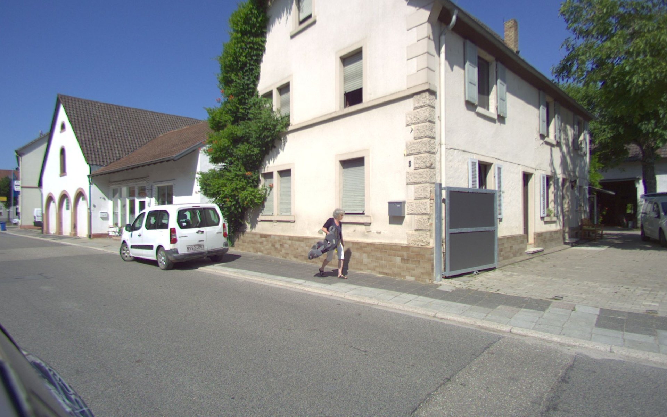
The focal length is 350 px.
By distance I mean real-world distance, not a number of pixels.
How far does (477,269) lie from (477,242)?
1.88ft

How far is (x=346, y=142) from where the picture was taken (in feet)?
28.9

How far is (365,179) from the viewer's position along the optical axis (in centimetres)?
849

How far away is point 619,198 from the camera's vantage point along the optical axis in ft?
110

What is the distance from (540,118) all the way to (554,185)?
8.70 feet

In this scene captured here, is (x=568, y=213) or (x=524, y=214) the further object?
(x=568, y=213)

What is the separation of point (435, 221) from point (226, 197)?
7767 millimetres

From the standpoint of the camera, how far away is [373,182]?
26.7 ft

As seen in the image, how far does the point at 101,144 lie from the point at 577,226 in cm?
2802

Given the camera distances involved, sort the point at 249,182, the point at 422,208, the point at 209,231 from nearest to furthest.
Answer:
1. the point at 422,208
2. the point at 209,231
3. the point at 249,182

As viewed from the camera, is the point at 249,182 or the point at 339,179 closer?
the point at 339,179

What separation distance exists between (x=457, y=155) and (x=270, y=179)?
20.4ft

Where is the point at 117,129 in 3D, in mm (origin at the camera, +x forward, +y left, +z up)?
(25546, 15541, 5556)

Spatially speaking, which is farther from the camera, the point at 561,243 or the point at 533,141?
the point at 561,243

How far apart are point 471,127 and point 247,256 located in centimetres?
764

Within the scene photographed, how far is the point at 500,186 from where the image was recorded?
9299mm

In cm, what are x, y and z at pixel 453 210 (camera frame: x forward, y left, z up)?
(705, -255, -7)

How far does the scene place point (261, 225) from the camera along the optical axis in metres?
11.9

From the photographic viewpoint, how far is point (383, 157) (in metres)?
7.92

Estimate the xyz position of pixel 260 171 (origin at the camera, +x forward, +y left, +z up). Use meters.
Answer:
(11.94, 2.33, 1.18)

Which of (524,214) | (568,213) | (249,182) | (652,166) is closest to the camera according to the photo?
(524,214)

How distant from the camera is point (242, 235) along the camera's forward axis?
41.6 feet

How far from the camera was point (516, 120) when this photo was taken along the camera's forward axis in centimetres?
1025
